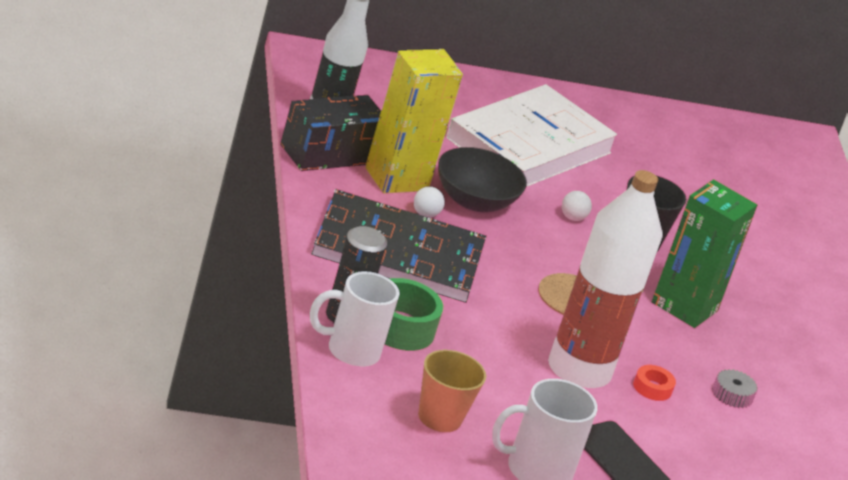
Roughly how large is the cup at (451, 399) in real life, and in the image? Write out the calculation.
Real size ≈ 10.5 cm
Opposite edges: (447, 432), (457, 351)
Apparent size = √((457 - 447)² + (432 - 351)²) = 82 px
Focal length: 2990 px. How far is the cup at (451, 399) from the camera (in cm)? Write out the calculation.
Distance from the camera = focal length · real size / apparent size = 2990 · 10.5 / 82 = 382.9 cm
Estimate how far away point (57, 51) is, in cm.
572.2
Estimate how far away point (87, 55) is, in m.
5.737
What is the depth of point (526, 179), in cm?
424.9
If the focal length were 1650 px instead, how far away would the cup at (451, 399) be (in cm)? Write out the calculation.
Distance from the camera = focal length · real size / apparent size = 1650 · 10.5 / 82 = 211.3 cm
